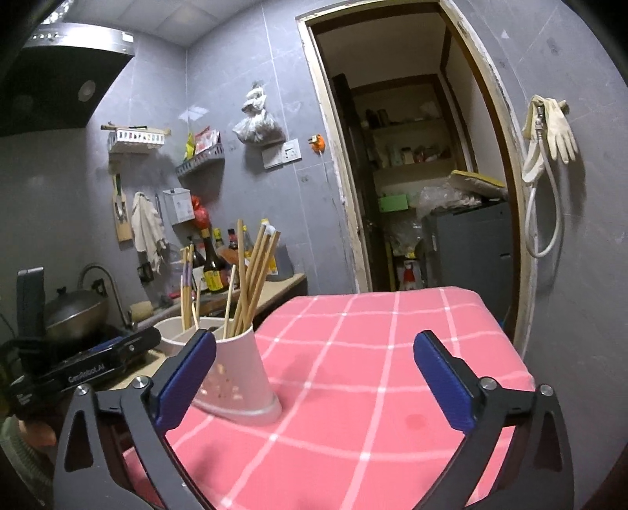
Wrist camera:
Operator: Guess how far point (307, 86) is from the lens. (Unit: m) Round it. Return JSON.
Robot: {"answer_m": 0.81}
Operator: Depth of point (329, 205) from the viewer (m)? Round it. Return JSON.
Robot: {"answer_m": 0.91}
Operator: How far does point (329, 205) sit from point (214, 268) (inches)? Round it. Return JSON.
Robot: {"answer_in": 21}
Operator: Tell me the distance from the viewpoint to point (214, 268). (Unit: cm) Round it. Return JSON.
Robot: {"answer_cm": 94}
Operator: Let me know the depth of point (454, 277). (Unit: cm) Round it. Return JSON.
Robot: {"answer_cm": 112}
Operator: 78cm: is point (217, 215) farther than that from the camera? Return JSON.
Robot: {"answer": true}
